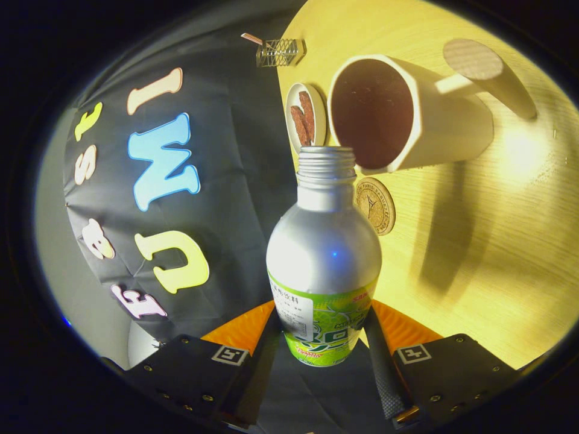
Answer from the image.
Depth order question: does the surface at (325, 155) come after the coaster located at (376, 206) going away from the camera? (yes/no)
No
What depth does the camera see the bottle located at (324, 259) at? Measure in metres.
0.082 metres or so.
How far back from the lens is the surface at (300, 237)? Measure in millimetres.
87 millimetres.
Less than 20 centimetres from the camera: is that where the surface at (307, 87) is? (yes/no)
No
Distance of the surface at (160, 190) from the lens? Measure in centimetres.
Depth: 61.3 centimetres.
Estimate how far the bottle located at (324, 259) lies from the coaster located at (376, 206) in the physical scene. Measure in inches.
My estimate is 9.7 inches.
